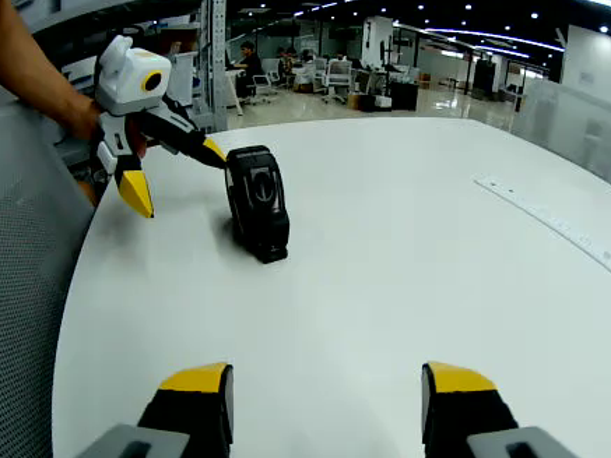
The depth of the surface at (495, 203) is 37.3 cm.
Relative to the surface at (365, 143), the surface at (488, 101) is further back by 423.1 cm.
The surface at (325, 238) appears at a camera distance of 30.0 cm.
